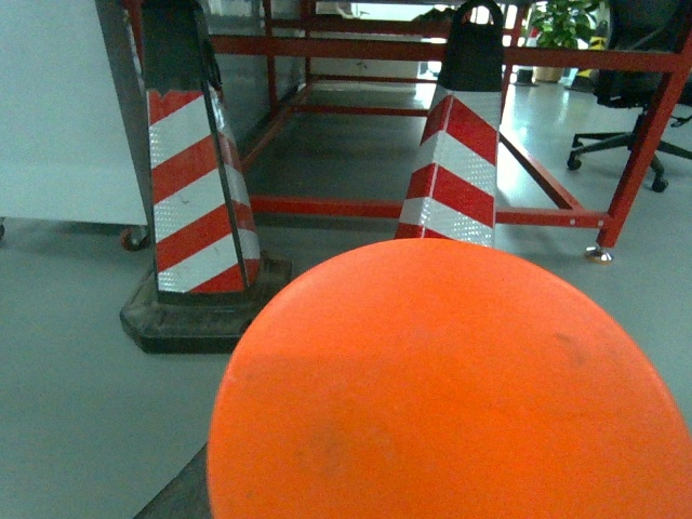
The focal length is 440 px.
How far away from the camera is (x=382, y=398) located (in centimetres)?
7.1

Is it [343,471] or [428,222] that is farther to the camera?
[428,222]

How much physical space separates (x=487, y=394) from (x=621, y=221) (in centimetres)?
140.9

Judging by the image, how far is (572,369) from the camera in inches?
2.97

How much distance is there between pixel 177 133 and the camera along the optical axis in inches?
31.22

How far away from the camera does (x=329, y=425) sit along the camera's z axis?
0.070 metres

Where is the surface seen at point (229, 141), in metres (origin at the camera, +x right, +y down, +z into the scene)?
(-0.255, -0.260, 0.882)

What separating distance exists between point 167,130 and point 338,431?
844 mm

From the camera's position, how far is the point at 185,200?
0.847m

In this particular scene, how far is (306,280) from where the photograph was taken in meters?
0.098

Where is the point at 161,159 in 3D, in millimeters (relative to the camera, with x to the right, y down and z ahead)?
(-361, -205, 810)

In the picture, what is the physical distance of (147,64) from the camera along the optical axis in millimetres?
744

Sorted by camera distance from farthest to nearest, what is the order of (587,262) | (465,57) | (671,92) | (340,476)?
(587,262), (671,92), (465,57), (340,476)

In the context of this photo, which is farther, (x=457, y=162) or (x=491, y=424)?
(x=457, y=162)

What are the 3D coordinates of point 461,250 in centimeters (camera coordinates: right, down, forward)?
(2.4, -0.4, 9.9)

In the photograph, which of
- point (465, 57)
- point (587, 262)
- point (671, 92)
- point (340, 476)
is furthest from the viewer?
point (587, 262)

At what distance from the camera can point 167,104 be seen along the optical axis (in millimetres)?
771

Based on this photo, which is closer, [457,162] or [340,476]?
[340,476]

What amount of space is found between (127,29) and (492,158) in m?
0.888

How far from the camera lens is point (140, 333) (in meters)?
0.890

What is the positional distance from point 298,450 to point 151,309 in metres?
0.978
